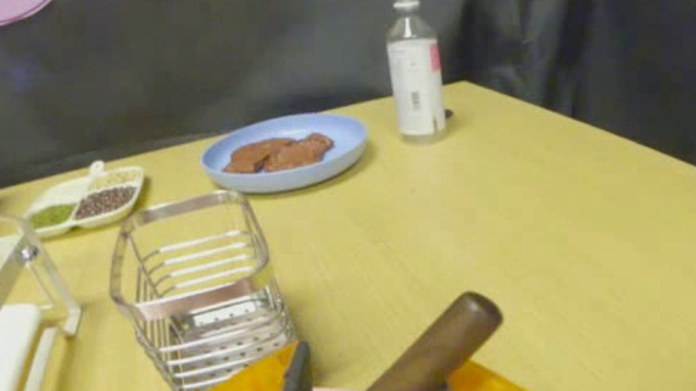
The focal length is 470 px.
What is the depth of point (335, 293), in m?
0.323
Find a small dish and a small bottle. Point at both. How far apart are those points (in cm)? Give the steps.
Small dish: pixel (338, 127), depth ≈ 62.5 cm
Small bottle: pixel (414, 69), depth ≈ 54.9 cm
Difference in the image plane ≈ 12.0 cm
Depth difference = 62.5 − 54.9 = 7.6 cm
Straight-line distance = √(difference in the image plane² + depth difference²) = √(12.0² + 7.6²) = 14.2 cm
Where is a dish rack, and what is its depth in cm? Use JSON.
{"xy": [197, 296], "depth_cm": 18.6}
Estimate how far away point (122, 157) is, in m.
0.823
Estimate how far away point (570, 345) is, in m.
0.239
